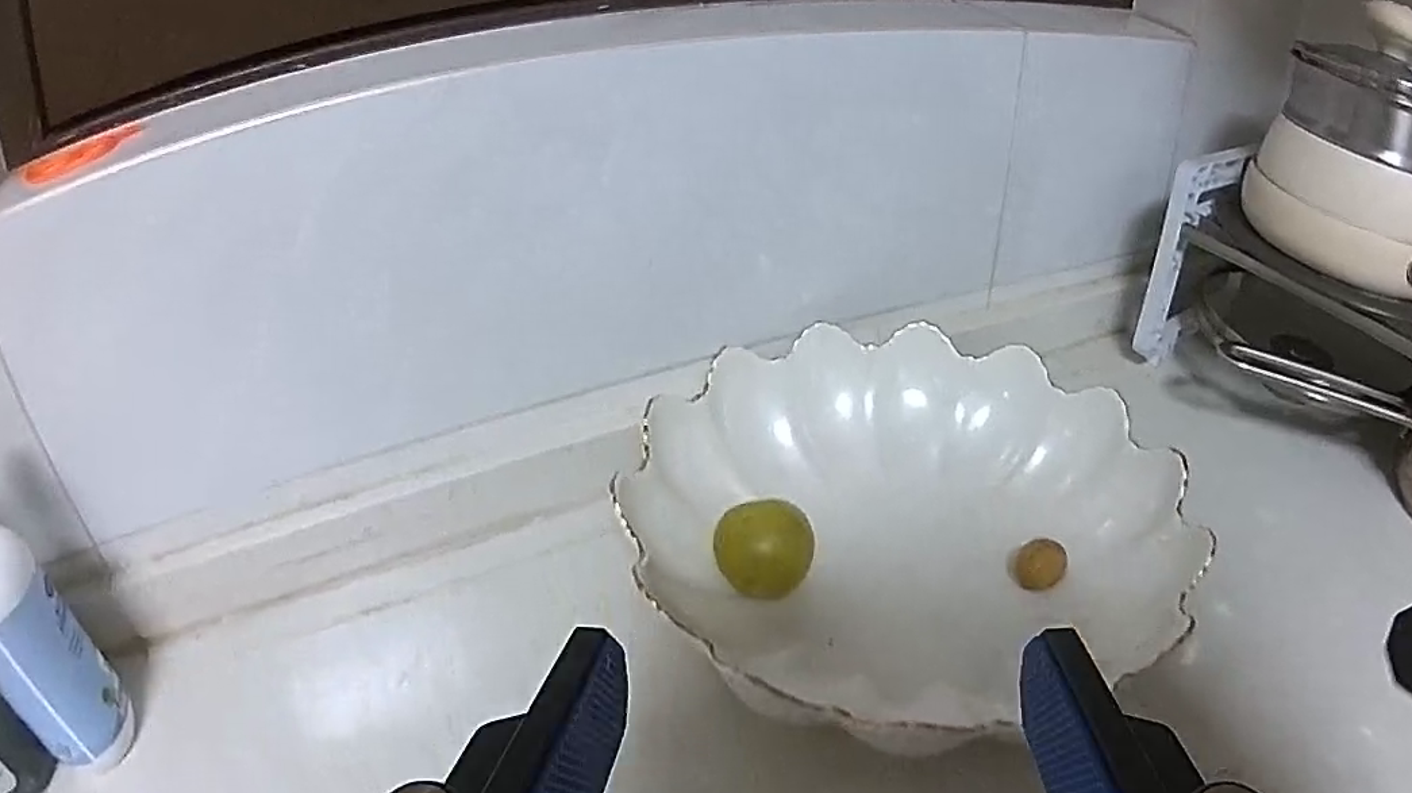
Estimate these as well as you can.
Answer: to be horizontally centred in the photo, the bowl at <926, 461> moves left.
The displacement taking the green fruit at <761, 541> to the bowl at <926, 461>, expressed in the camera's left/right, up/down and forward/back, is 9 cm right, 3 cm up and 11 cm forward.
